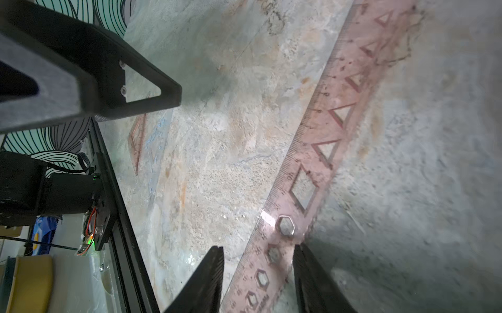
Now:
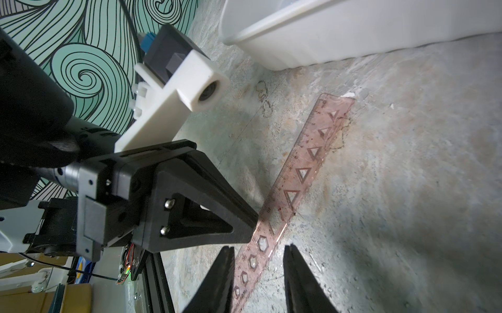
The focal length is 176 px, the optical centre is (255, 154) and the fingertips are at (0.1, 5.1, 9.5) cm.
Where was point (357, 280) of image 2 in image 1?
[430, 243]
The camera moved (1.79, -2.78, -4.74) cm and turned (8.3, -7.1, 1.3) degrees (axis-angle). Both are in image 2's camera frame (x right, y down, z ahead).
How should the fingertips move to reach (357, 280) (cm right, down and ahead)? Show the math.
Same point in image 1: (430, 243)
Lens distortion: small
Without the rotation = (430, 243) rotated by (-8.3, 7.1, -1.3) degrees = (505, 291)
Shift in x = 505 − 357 = 148 px
Pixels from centre = 505 − 255 = 250 px
Depth = (focal length × move right − pixels from centre × move ahead) ÷ shift = (176 × 1.79 − 250 × (-4.74)) ÷ 148 = (315.04 − (-1185)) ÷ 148 = 1500.04 ÷ 148 = 10.1 cm
Right of the camera ≈ 5.8 cm
Down from the camera ≈ 6.7 cm
From the fingertips = (right, down, depth) − fingertips = (5.8, 6.7, 10.1) − (0.1, 5.1, 9.5) = (5.7, 1.6, 0.6) cm
If I closed now, would that point be between the fingertips? no
